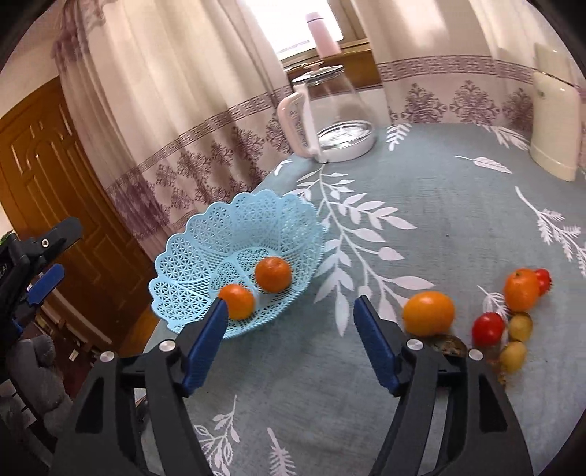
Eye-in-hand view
**The gripper's maximum opening is 20 mm. Is the orange fruit at x=271, y=271 too wide to go between the fingers? Return a boolean.**
True

**Along the camera's axes, how far is it from the light blue lattice basket at x=220, y=246 to the orange fruit at x=271, y=271 in each of left/right, up/down and forward/back?**
Right: 82 mm, down: 23 mm, back: 87 mm.

